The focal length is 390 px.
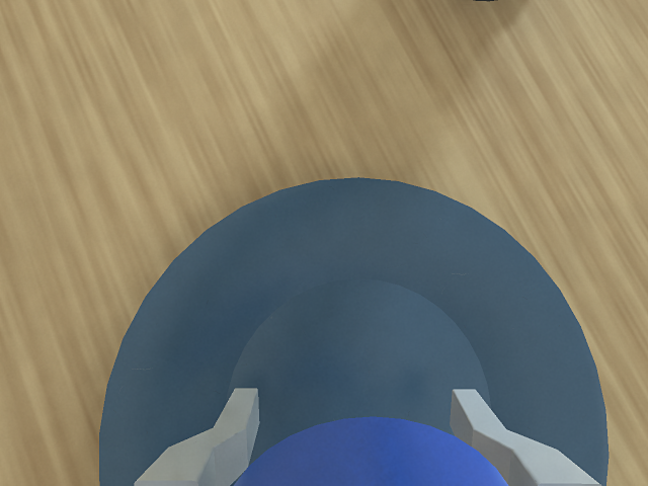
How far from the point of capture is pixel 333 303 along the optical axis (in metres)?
0.18

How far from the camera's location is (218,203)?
18.8 centimetres

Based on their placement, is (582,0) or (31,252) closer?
(31,252)

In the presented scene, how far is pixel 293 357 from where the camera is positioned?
174 millimetres

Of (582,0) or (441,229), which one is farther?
(582,0)

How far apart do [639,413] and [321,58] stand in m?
0.23

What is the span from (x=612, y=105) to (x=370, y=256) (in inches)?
6.49

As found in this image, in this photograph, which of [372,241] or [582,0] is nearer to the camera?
[372,241]

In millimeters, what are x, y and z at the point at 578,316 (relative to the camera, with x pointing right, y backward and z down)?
(125, -194, 36)

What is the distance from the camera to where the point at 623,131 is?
0.22 m

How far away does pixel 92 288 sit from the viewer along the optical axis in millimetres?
175

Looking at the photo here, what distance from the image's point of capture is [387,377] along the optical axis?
0.18 meters

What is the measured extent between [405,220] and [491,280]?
0.05m

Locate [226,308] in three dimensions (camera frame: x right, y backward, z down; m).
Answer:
(-0.042, -0.169, 0.028)

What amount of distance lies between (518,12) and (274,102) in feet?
0.49

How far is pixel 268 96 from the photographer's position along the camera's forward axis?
200 mm

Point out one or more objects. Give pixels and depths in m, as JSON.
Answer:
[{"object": "plate", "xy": [351, 328], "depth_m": 0.179}]

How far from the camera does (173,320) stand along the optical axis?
6.39 inches
